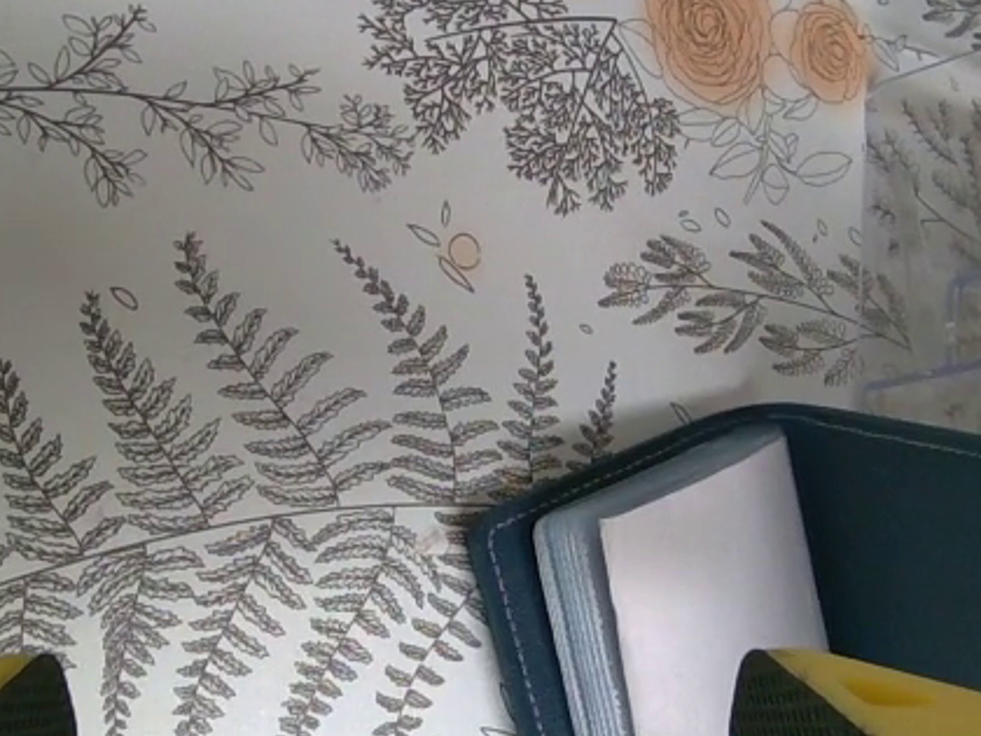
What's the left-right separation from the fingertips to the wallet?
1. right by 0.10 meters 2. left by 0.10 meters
1. right by 0.10 meters
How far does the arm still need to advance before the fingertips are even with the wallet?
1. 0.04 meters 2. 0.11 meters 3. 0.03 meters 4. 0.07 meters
4. 0.07 meters
